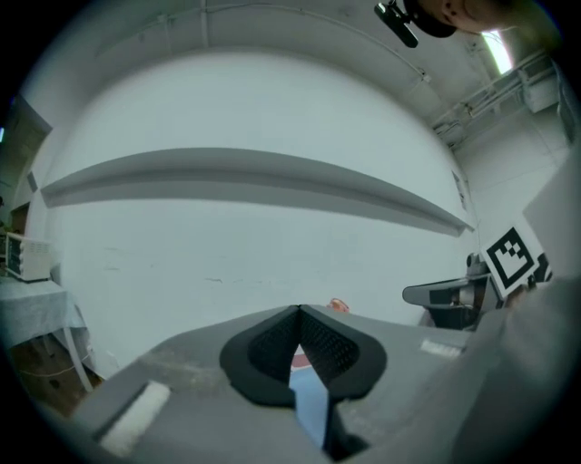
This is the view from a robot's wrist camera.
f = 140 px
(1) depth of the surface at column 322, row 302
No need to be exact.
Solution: 59 cm.
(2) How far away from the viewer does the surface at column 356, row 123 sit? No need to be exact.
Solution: 63 cm.
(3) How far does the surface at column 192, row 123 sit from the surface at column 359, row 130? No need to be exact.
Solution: 85 cm.
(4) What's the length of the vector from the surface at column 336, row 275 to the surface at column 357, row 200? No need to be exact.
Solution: 44 cm.
